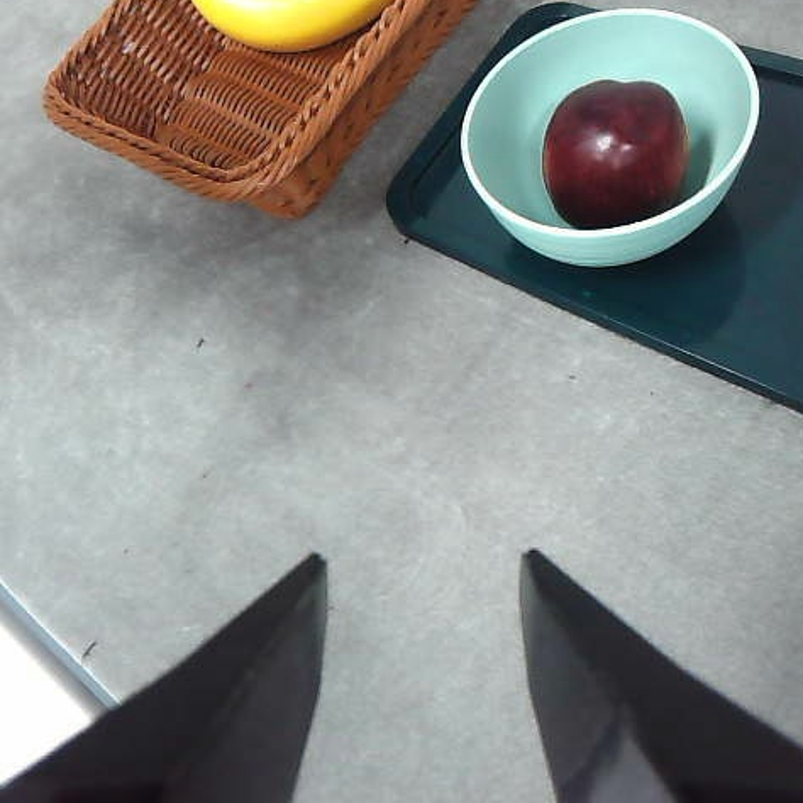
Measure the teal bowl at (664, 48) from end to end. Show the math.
True size ≈ 12.0 cm
Endpoints: (510, 232), (714, 29)
Size in pixels = √((714 − 510)² + (232 − 29)²) = 288 px
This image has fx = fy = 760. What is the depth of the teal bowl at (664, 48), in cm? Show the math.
Distance from the camera = focal length × true size / size in pixels = 760 × 12.0 / 288 = 31.7 cm
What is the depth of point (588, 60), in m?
0.354
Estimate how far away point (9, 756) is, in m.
0.335
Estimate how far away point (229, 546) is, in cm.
34.8
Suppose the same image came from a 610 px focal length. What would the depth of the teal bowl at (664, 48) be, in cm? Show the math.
Distance from the camera = focal length × true size / size in pixels = 610 × 12.0 / 288 = 25.4 cm
